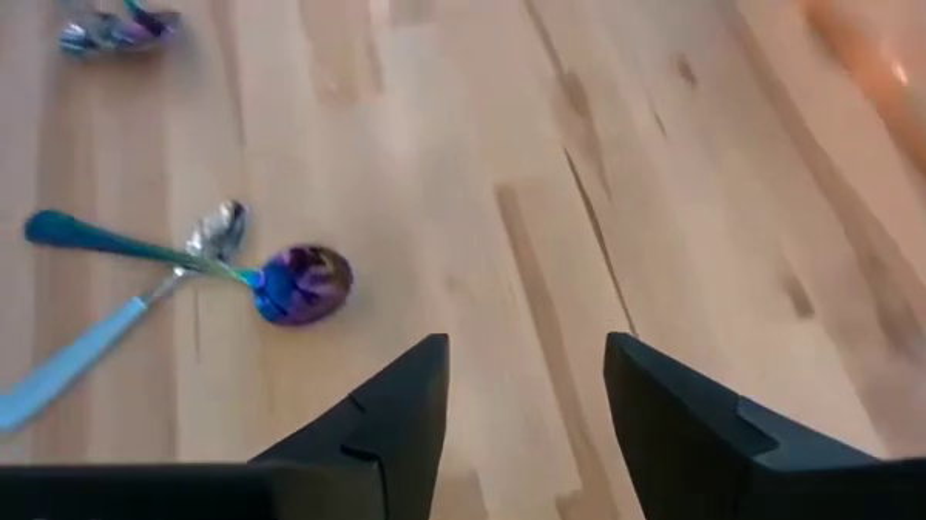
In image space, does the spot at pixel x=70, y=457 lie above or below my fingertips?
below
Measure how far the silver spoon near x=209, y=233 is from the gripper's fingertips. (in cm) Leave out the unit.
23.6
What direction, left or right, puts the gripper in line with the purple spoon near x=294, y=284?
left
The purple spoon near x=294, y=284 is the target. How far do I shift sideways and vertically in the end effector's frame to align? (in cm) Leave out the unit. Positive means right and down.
-10.9, 3.4
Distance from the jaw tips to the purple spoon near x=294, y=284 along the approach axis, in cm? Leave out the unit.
13.4
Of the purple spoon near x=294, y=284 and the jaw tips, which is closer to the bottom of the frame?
the jaw tips
